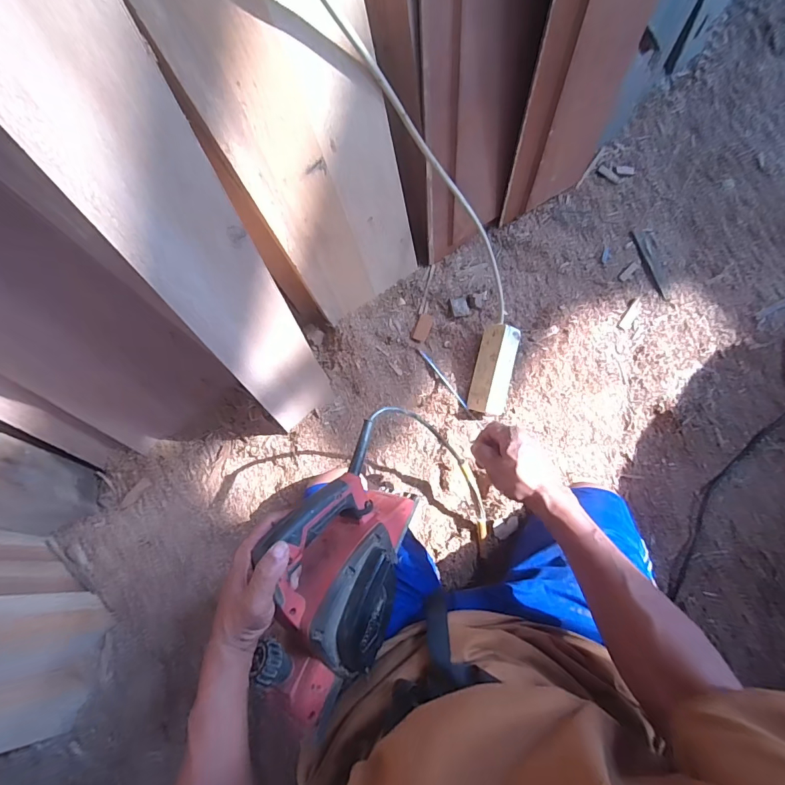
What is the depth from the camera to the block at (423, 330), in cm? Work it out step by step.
Edge pixels: (428, 314), (416, 342)
Physical size across the line of sight ≈ 5.8 cm
Apparent size = √((428 - 416)² + (342 - 314)²) = 30 px
Focal length ≈ 420 px
Distance from the camera = focal length · physical size / apparent size = 420 · 5.8 / 30 = 81.2 cm
